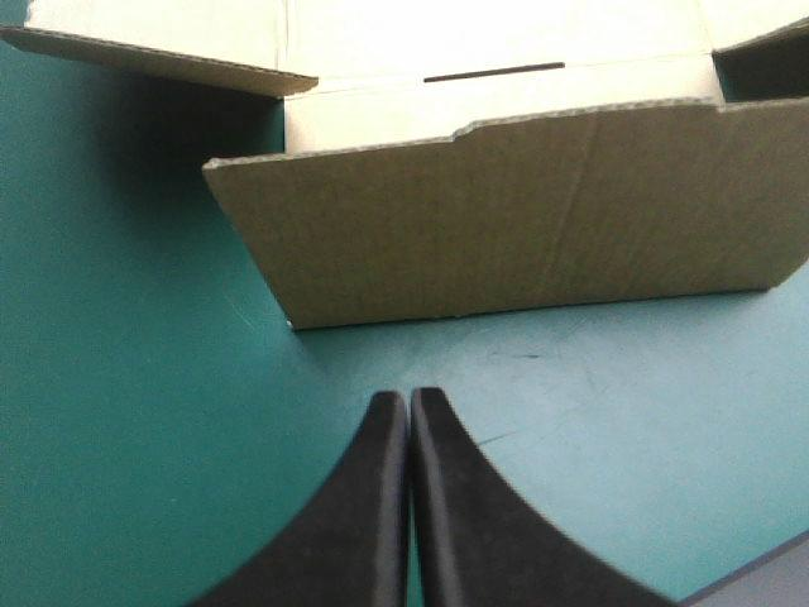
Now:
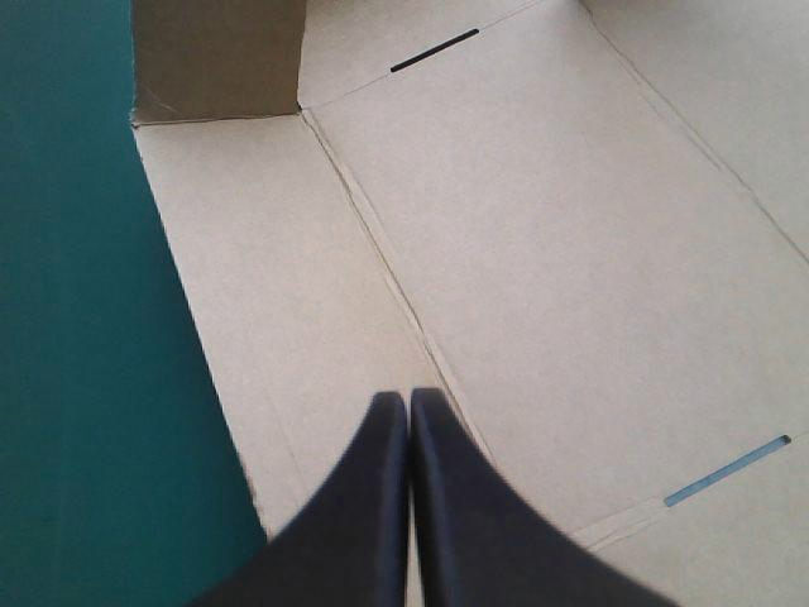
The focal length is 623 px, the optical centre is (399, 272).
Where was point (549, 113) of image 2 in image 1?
out of view
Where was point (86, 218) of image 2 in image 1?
out of view
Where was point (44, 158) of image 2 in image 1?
out of view
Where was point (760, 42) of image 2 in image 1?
out of view
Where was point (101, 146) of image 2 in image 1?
out of view
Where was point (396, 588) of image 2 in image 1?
on the gripper
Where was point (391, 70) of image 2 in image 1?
out of view
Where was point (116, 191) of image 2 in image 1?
out of view
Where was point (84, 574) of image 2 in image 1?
out of view
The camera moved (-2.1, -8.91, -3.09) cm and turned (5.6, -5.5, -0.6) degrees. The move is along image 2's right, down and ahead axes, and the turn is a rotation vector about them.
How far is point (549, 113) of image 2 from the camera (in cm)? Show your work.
In image 1: out of view, so can't triangulate
Depth by eye ≈ 34.9 cm
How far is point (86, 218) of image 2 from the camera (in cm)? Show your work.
In image 1: out of view, so can't triangulate
Depth by eye ≈ 36.9 cm
